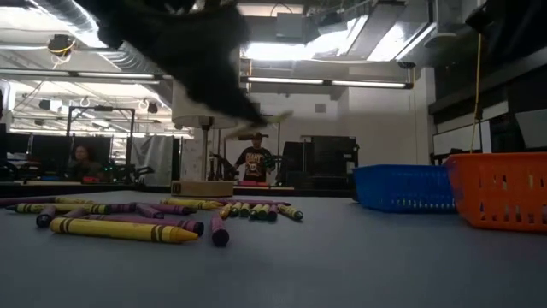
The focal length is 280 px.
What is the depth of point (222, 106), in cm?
31.6
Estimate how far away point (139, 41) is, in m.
0.310
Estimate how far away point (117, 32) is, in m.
0.321
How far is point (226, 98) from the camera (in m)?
0.321
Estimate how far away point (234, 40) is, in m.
0.340
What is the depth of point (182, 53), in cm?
24.1
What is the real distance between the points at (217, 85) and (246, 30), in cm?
8.3
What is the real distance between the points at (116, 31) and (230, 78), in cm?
14.3
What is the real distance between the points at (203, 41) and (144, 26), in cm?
10.8
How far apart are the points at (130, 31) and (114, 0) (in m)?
0.053
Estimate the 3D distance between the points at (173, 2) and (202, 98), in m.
0.124
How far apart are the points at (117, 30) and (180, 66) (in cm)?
14.0
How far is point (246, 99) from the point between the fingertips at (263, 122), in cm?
3.5
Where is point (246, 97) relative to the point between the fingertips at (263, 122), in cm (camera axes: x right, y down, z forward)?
-1.9, -2.7, -1.5
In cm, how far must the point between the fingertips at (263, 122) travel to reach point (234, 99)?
4.4
